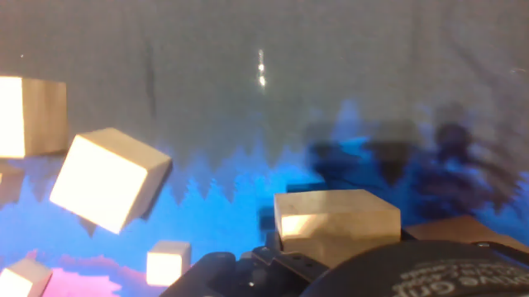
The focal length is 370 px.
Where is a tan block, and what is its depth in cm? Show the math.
Position in the image: (169, 254)
Endpoints: (147, 263), (189, 263)
Span in pixels = 189 - 147 = 42 px
Physical span ≈ 3.7 cm
Depth = focal length · physical span / span in pixels = 370 · 3.7 / 42 = 32.6 cm
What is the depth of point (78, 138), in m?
0.28
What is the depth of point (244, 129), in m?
0.34
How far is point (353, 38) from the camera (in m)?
0.32
